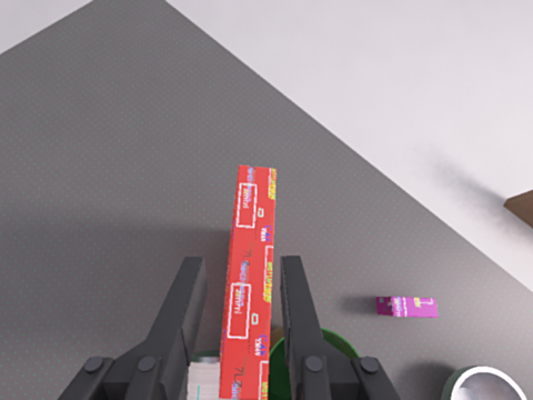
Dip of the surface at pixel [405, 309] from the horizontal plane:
0°
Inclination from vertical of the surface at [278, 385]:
90°
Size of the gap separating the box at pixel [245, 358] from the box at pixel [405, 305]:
16.7 centimetres
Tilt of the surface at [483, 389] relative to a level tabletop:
35°
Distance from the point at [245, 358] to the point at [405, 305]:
25.8 centimetres
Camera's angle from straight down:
20°
